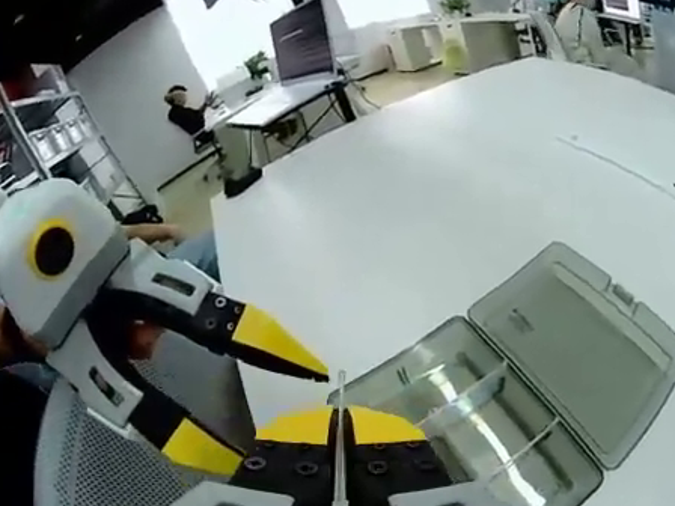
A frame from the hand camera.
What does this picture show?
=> Two grippers with yellow and black fingers are held at a white table with an open clear plastic box on it, in a bright office or workshop.
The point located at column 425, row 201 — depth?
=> 41.7 cm
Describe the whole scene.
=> In the foreground, grippers with yellow and black fingers are at the edge of a large white table, where a clear divided plastic box lies with its lid open. One gripper has a thin clear strip between its fingers. Behind the table is an office-like room with shelves on the left, desks, a large monitor, some plants and a person in dark clothes sitting at a desk.
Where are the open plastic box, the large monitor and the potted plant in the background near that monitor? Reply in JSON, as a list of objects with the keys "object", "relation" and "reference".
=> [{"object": "open plastic box", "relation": "on", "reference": "white table"}, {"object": "large monitor", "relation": "on", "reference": "desk in the background"}, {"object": "potted plant", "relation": "next to", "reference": "large monitor"}]
